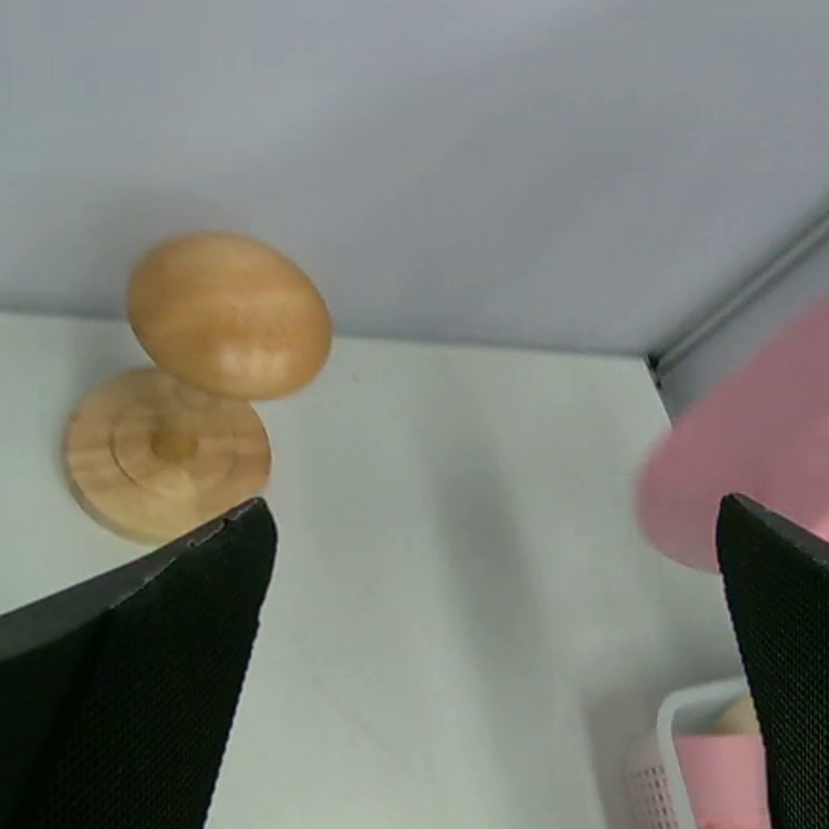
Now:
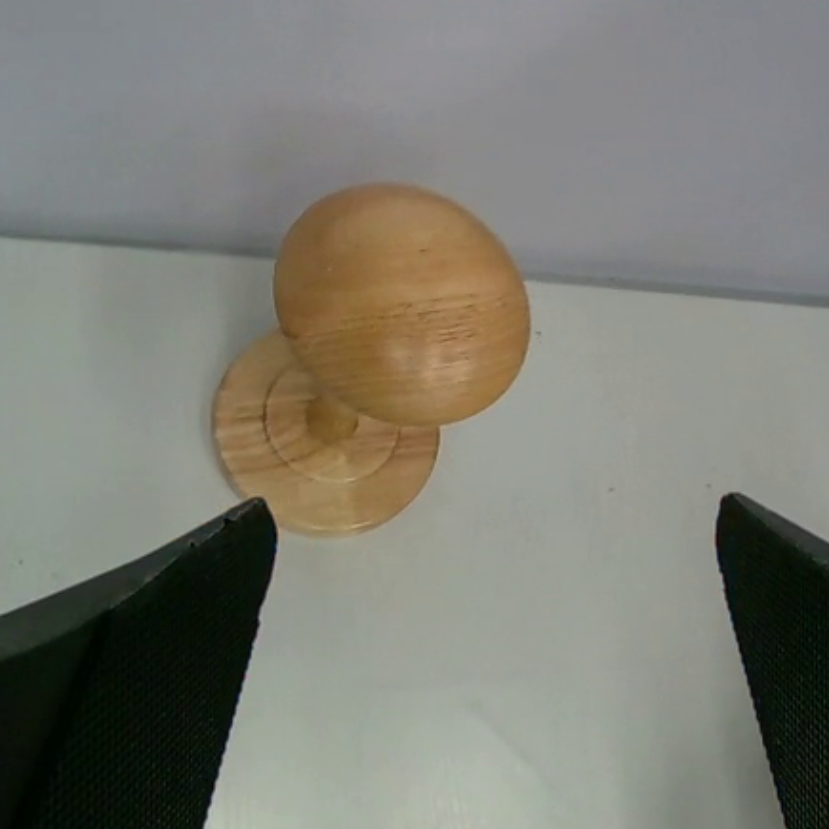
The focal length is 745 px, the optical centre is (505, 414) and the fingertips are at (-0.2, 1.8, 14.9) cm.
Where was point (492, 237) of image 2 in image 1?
[296, 267]
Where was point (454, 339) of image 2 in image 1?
[271, 335]
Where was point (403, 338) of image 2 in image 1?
[231, 333]
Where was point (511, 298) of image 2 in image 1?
[314, 307]
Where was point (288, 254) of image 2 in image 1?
[135, 281]
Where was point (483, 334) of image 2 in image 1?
[293, 332]
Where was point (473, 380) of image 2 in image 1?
[288, 366]
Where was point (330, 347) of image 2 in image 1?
[175, 341]
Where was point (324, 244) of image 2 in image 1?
[164, 272]
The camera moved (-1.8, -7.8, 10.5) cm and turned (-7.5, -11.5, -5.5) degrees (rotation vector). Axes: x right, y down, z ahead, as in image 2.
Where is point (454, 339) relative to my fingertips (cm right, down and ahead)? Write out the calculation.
Match in image 1: (271, 335)
Lens distortion: small
Corrected for the turn = (271, 335) rotated by (7.5, 11.5, 5.5) degrees = (437, 225)
Disparity in y = 225 - 339 = -114 px
Pixels from centre = 225 - 414 = -189 px
Depth = (focal length * move down - pixels from centre * move ahead) / disparity = (745 * (-7.8) - (-189) * 10.5) / (-114) = (-5811 - (-1984.5)) / (-114) = -3826.5 / (-114) = 33.6 cm
Right of the camera = (x - centre x) * depth / focal length = (454 - 505) * 33.6 / 745 = -2.3 cm
Down from the camera = (y - centre y) * depth / focal length = (339 - 414) * 33.6 / 745 = -3.4 cm
From the fingertips = (right, down, depth) - fingertips = (-2.3, -3.4, 33.6) - (-0.2, 1.8, 14.9) = (-2.1, -5.2, 18.7) cm
Is that point where the fingertips would close? no
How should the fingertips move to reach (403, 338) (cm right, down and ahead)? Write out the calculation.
Match in image 1: (231, 333)
Lens distortion: small
Corrected for the turn = (231, 333) rotated by (7.5, 11.5, 5.5) degrees = (400, 220)
Disparity in y = 220 - 338 = -118 px
Pixels from centre = 220 - 414 = -194 px
Depth = (focal length * move down - pixels from centre * move ahead) / disparity = (745 * (-7.8) - (-194) * 10.5) / (-118) = (-5811 - (-2037)) / (-118) = -3774 / (-118) = 32.0 cm
Right of the camera = (x - centre x) * depth / focal length = (403 - 505) * 32.0 / 745 = -4.4 cm
Down from the camera = (y - centre y) * depth / focal length = (338 - 414) * 32.0 / 745 = -3.3 cm
From the fingertips = (right, down, depth) - fingertips = (-4.4, -3.3, 32.0) - (-0.2, 1.8, 14.9) = (-4.2, -5.1, 17.1) cm
Is that point where the fingertips would close? no
